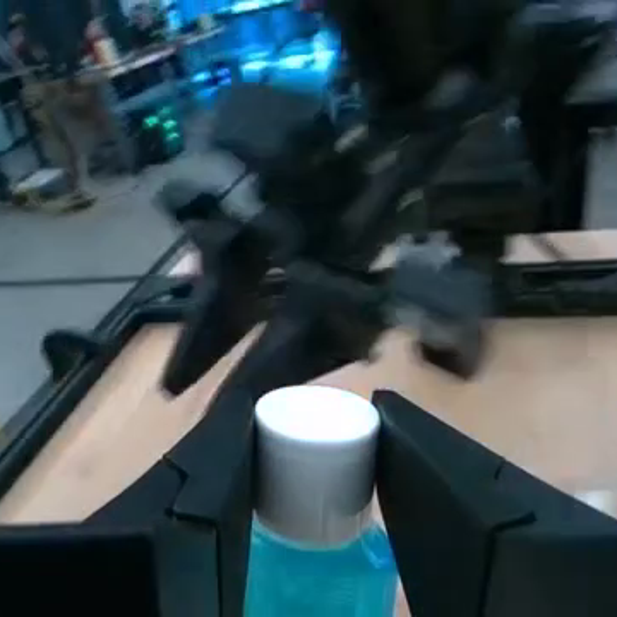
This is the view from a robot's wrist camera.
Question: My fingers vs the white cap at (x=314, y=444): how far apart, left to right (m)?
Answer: Something like 0.002 meters left.

